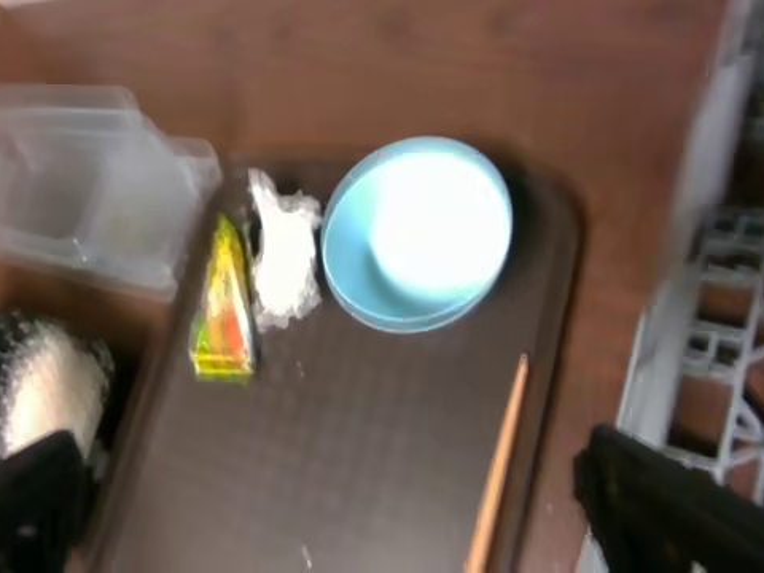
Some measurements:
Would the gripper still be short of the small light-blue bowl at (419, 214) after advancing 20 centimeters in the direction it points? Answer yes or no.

yes

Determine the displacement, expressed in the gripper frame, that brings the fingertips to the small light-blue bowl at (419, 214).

66 millimeters to the right, then 34 millimeters down, then 275 millimeters forward

